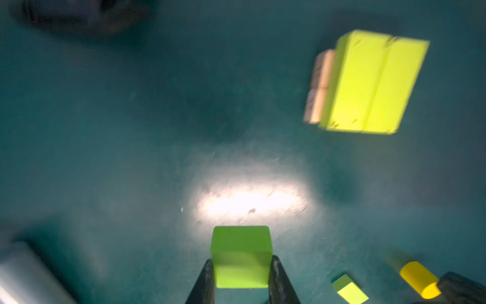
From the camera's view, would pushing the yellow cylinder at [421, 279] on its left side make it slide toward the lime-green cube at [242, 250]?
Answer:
No
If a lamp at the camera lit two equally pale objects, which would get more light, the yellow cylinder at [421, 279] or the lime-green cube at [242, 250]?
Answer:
The lime-green cube
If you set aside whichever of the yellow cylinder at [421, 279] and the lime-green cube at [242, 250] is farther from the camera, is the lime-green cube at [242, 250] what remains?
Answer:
Yes
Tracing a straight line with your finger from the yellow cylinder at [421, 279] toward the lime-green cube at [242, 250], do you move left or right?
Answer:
Left
